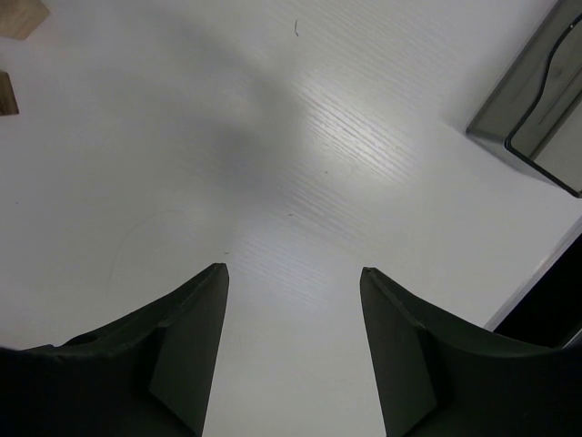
With col = 1 - int(2 * x / width), which index would the small block at <9, 108> get, column 0 or column 1?
Column 1
Suppose the tan cube at <19, 25> gets bumped rightward in the photo. Does that move it toward the centre?
Yes
